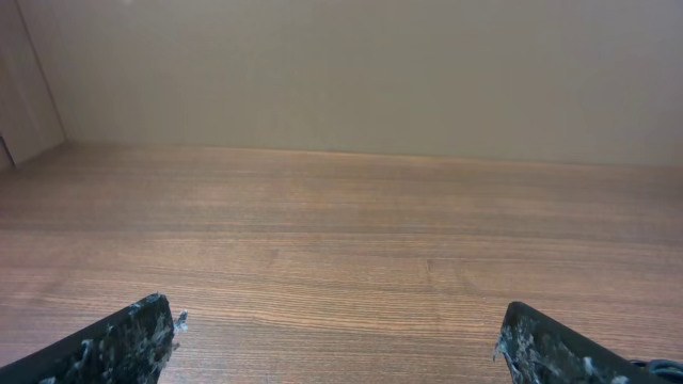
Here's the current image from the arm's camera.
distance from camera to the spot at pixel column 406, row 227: 42.7 cm
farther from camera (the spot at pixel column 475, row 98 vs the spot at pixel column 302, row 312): the spot at pixel column 475, row 98
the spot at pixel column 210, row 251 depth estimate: 38.0 cm
